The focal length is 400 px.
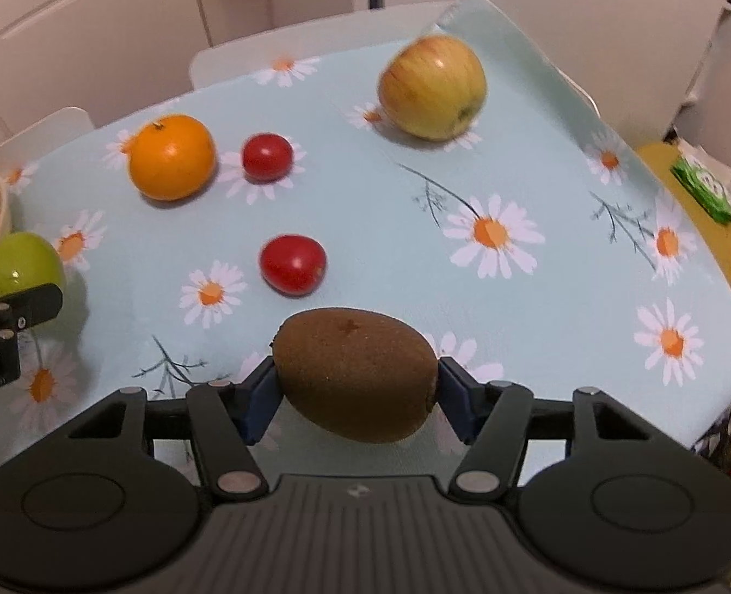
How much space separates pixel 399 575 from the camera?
4.1cm

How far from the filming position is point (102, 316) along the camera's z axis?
0.670ft

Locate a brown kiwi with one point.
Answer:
(355, 381)

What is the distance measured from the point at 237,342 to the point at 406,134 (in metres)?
0.181

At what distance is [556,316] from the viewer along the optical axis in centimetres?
19.9

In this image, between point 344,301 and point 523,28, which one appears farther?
point 523,28

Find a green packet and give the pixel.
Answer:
[705, 187]

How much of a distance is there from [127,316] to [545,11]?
599 mm

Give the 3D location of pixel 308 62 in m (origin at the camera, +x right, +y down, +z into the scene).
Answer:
(-0.050, -0.208, 0.315)

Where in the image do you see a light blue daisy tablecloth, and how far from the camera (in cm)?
(542,304), 20.2 cm

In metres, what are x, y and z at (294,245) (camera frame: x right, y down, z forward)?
(-0.035, -0.025, 0.196)

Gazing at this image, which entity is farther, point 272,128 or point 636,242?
point 272,128

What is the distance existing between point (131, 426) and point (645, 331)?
0.783 feet

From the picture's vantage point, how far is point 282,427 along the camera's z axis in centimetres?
17.6

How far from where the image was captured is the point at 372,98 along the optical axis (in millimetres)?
289

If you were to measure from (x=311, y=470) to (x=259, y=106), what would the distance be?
264 millimetres

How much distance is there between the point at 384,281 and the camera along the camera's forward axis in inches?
8.34

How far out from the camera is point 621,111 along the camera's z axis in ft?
2.227

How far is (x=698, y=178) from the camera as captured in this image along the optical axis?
632mm

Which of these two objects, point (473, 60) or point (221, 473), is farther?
point (473, 60)
